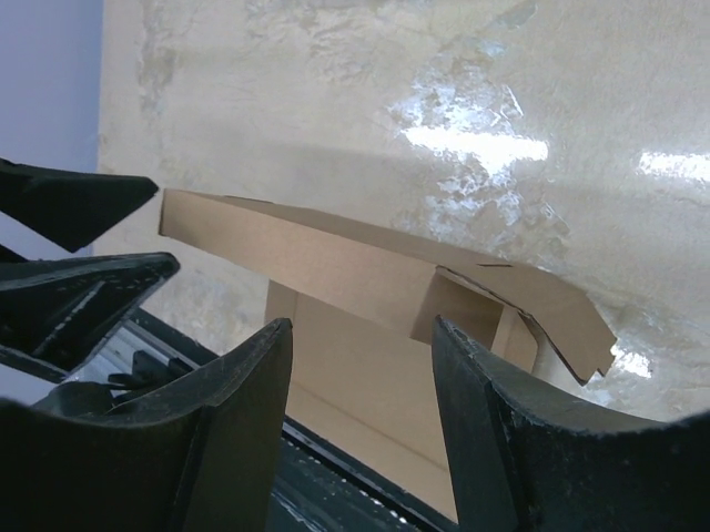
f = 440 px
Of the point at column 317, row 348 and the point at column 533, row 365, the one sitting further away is the point at column 317, row 348.
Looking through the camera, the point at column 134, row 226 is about 562 mm away.
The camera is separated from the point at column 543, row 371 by 275 mm.
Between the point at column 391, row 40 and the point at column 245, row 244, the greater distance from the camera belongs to the point at column 391, row 40.
